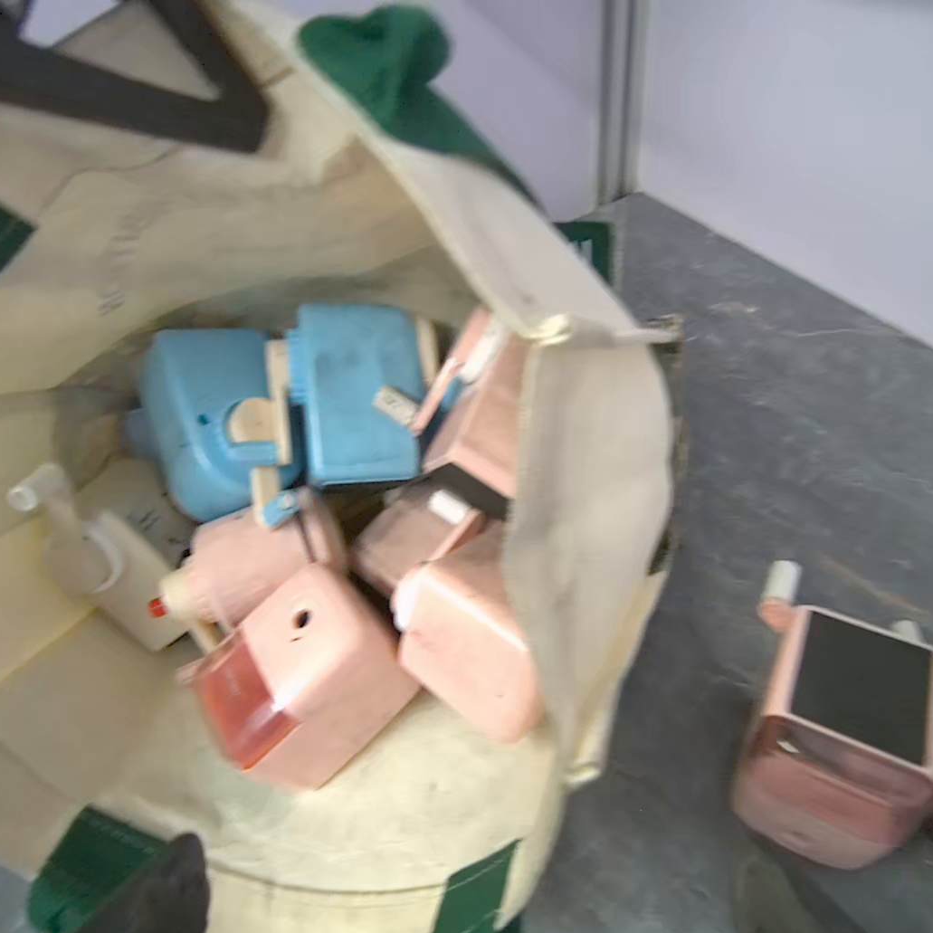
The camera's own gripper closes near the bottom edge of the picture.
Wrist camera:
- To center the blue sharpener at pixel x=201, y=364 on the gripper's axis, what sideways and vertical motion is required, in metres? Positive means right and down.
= -0.12, -0.03
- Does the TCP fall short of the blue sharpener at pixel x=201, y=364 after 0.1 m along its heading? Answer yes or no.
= Yes.
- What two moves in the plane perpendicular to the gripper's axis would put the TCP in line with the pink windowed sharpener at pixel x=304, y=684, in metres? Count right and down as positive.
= -0.06, 0.07
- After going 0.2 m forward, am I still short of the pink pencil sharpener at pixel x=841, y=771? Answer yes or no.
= No.
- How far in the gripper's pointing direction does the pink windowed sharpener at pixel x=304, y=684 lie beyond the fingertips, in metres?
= 0.13
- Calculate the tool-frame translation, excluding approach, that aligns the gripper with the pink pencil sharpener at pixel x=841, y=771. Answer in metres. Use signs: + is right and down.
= 0.13, 0.07
